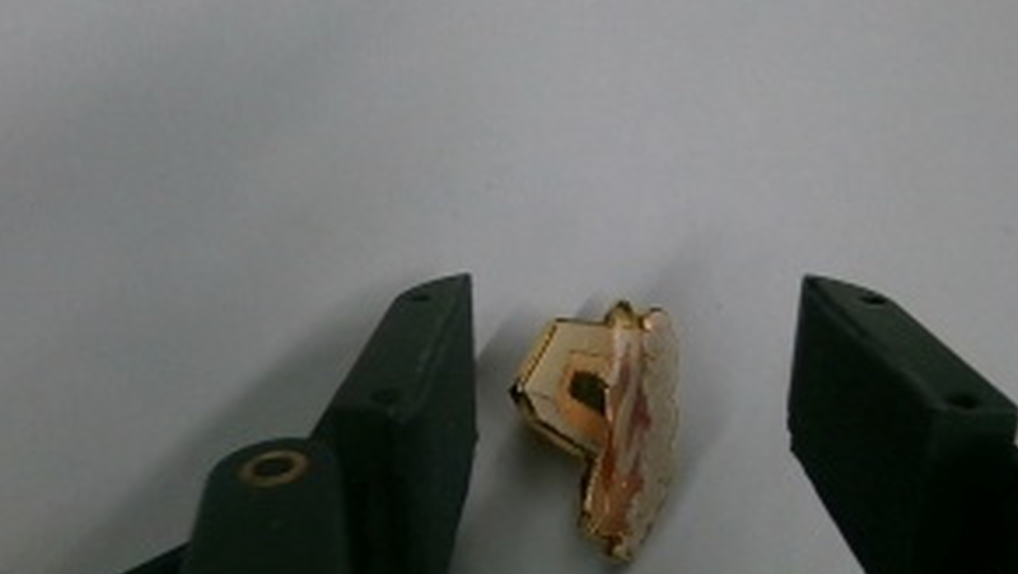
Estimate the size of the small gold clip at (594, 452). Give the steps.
Actual size ≈ 3.2 cm
Opposite edges: (594, 320), (594, 537)
Apparent size = 537 − 320 = 217 px
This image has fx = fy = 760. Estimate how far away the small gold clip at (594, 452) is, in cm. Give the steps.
Depth = focal length × actual size / apparent size = 760 × 3.2 / 217 = 11.2 cm
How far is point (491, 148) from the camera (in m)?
0.134
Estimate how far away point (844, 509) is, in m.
0.086
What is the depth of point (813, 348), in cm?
9.3
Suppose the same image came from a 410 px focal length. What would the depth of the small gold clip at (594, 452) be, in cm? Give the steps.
Depth = focal length × actual size / apparent size = 410 × 3.2 / 217 = 6.0 cm
